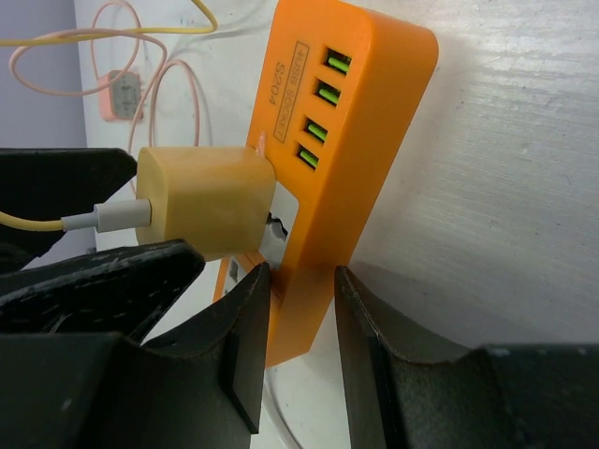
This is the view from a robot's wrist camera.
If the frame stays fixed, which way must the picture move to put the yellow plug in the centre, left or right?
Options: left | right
right
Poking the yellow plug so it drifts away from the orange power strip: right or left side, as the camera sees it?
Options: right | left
right
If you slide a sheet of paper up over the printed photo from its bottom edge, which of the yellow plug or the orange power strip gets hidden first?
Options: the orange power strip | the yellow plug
the yellow plug
